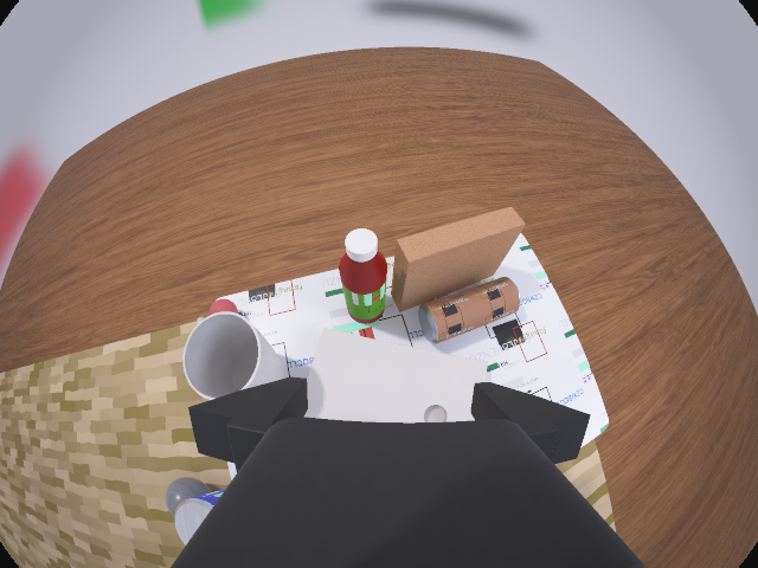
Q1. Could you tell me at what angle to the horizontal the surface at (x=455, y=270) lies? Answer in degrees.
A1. 90°

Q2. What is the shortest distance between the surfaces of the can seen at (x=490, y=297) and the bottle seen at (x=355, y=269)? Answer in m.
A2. 0.044 metres

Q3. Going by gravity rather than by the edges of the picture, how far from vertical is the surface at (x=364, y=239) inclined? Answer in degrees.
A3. 90°

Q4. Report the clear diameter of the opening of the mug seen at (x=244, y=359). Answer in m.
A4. 0.087 metres

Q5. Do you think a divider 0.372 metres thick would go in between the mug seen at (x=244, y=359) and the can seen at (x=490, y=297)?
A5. no

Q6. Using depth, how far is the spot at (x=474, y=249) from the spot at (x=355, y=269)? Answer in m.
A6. 0.137 metres

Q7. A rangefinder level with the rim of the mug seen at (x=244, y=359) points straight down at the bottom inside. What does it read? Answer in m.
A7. 0.101 metres

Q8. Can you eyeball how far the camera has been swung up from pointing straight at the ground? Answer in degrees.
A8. 29°

